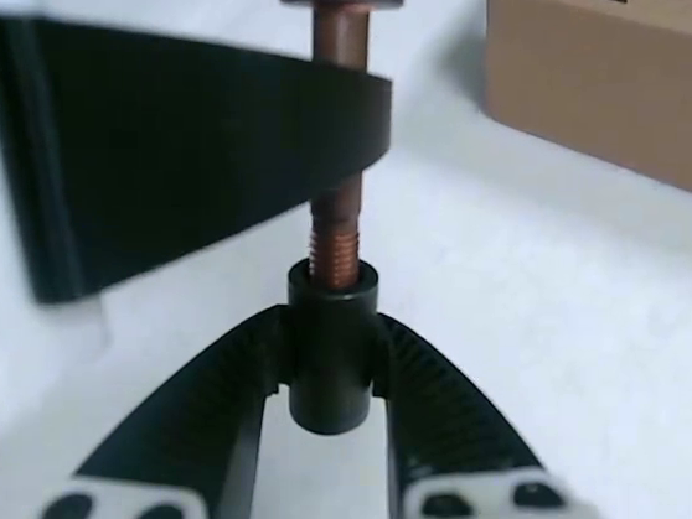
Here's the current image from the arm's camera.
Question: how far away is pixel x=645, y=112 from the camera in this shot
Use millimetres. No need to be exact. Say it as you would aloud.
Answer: One hundred eighty-five millimetres

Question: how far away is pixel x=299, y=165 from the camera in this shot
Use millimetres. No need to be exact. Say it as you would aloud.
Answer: Seventy-eight millimetres

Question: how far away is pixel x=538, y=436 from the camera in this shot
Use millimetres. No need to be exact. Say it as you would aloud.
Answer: One hundred seventy-two millimetres

